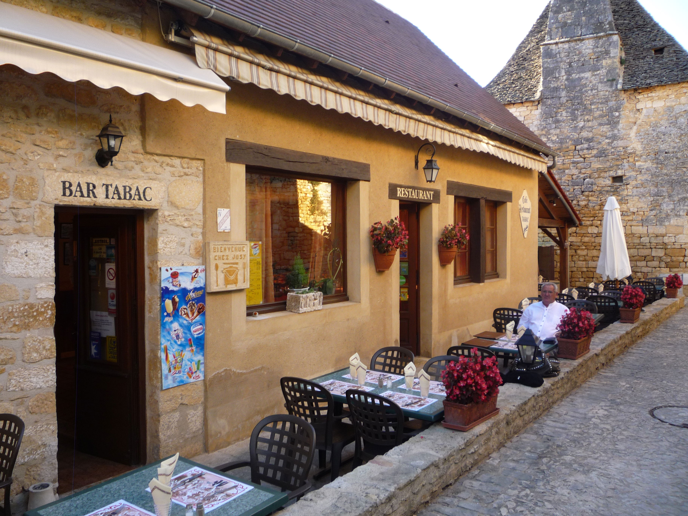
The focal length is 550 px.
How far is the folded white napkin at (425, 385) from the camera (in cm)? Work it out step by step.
Endpoints: (423, 369), (423, 397)
True span ≈ 21.8 cm
Apparent span = 397 − 369 = 28 px
Depth = focal length × true span ÷ apparent span = 550 × 21.8 ÷ 28 = 428.2 cm
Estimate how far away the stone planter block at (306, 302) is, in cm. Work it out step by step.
Endpoints: (286, 303), (322, 302)
True span ≈ 36.9 cm
Apparent span = √((322 − 286)² + (303 − 302)²) = 36 px
Depth = focal length × true span ÷ apparent span = 550 × 36.9 ÷ 36 = 563.8 cm
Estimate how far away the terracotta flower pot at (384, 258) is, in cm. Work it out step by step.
Endpoints: (377, 248), (377, 271)
True span ≈ 27.1 cm
Apparent span = 271 − 248 = 23 px
Depth = focal length × true span ÷ apparent span = 550 × 27.1 ÷ 23 = 648.0 cm
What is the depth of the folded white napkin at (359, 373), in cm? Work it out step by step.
Endpoints: (358, 360), (359, 385)
True span ≈ 20.7 cm
Apparent span = √((359 − 358)² + (385 − 360)²) = 25 px
Depth = focal length × true span ÷ apparent span = 550 × 20.7 ÷ 25 = 455.4 cm
